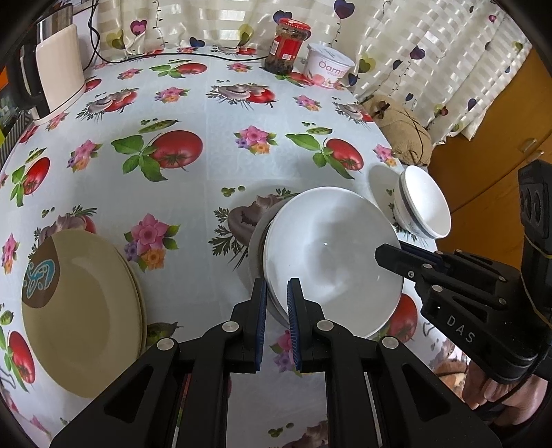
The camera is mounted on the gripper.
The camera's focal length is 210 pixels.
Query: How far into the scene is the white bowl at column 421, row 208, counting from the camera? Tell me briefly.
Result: Roughly 277 mm from the viewpoint.
